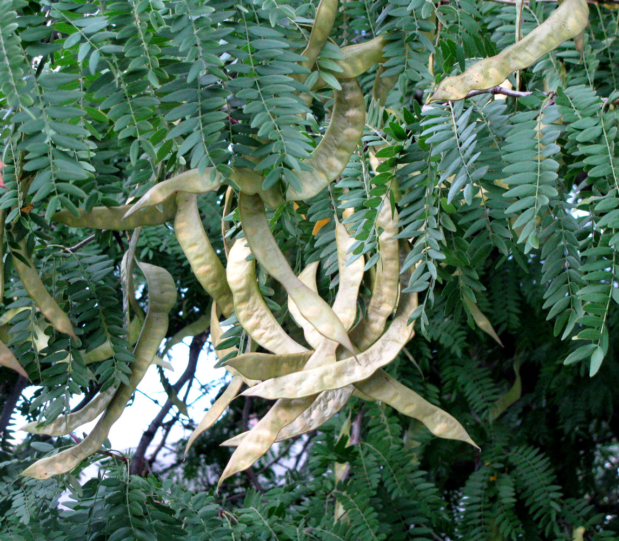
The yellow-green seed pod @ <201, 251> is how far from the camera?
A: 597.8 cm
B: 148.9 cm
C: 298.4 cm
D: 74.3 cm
D: 74.3 cm
